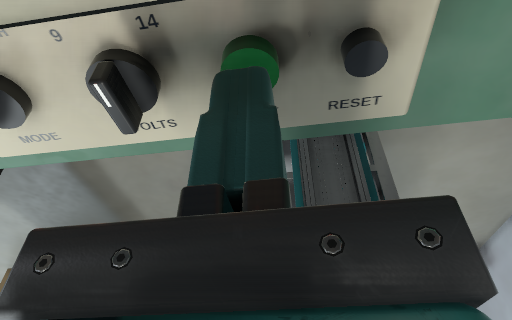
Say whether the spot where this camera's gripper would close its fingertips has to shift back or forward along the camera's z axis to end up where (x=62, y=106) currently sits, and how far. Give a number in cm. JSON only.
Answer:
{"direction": "forward", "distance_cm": 4.1}

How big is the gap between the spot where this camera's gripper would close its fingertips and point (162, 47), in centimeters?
5.0

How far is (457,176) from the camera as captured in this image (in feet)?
5.290

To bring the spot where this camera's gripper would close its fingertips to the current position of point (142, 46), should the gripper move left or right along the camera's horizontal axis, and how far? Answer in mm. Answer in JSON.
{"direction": "left", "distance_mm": 47}

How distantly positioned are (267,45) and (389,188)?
83.1 centimetres

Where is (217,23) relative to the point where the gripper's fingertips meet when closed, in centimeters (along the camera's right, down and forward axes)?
(-1.3, -3.6, 0.5)

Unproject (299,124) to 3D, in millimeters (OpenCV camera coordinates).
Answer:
(24, -20, 181)

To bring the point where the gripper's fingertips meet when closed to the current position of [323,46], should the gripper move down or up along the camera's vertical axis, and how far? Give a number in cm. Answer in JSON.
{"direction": "up", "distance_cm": 2.9}

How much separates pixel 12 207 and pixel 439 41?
2.257m

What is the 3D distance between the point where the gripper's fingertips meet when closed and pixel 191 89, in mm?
46

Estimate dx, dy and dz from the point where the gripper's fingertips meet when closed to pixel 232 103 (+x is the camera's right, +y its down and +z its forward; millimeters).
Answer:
(-5, 3, -26)

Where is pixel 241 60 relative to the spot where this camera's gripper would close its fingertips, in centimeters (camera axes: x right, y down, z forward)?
(-0.3, -2.1, 0.7)

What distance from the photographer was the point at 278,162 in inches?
3.35

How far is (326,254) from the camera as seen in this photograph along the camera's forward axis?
0.061m

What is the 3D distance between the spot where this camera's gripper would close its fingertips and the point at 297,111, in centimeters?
5.1

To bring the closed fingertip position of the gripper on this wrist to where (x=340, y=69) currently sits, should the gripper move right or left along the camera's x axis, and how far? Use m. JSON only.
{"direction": "right", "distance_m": 0.043}

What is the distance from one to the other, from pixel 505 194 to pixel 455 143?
62.8cm

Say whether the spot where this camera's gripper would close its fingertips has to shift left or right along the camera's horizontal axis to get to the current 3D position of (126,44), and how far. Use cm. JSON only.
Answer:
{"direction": "left", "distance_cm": 5.4}

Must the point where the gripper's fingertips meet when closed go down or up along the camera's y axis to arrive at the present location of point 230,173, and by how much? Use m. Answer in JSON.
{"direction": "down", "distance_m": 0.025}

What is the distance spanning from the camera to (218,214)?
7.1 centimetres
